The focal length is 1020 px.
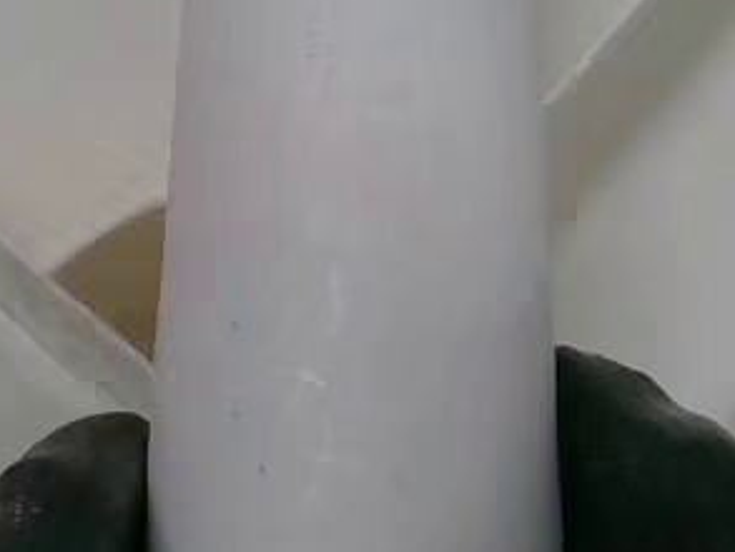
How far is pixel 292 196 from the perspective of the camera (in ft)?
0.263

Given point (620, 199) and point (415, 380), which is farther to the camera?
point (620, 199)

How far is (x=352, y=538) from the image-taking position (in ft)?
0.232

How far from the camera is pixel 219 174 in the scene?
3.24 inches

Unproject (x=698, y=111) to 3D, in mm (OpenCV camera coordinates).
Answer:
(45, -22, 147)

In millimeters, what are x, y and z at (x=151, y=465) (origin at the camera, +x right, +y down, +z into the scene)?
(-17, 15, 79)

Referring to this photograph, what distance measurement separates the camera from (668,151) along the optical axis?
14.3 cm

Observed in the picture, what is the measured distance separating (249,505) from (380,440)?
0.011 metres

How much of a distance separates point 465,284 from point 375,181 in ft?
0.035

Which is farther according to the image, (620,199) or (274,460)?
(620,199)

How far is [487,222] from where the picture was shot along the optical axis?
82 mm

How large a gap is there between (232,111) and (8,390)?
0.154ft

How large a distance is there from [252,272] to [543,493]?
0.028 meters

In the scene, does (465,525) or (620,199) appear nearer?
(465,525)

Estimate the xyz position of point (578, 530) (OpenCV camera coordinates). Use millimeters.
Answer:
(16, 19, 78)

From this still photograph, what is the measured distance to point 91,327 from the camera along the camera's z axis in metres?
0.110

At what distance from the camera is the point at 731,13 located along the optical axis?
0.152 meters

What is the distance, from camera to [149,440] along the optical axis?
3.34 inches

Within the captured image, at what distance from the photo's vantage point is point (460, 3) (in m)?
0.090
